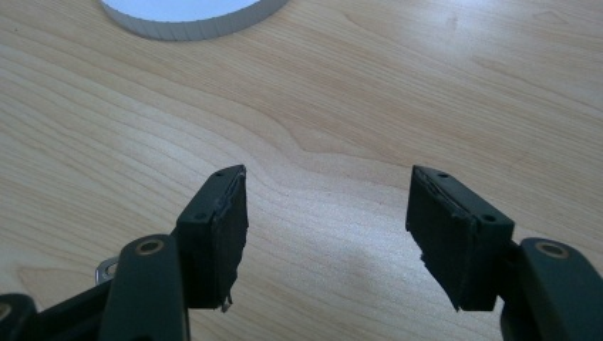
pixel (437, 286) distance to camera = 14.7 cm
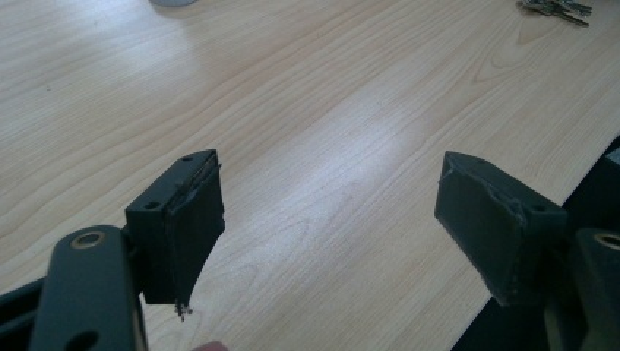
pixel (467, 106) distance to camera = 24.3 cm
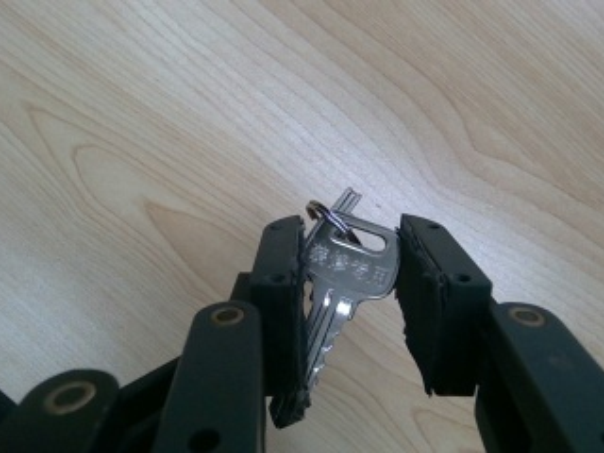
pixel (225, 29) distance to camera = 19.8 cm
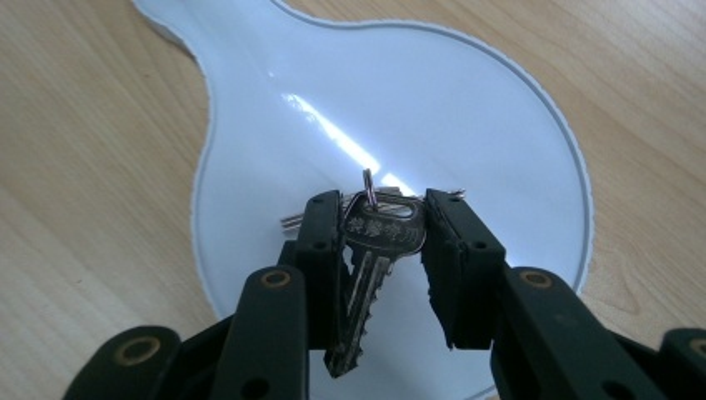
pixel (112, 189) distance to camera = 16.9 cm
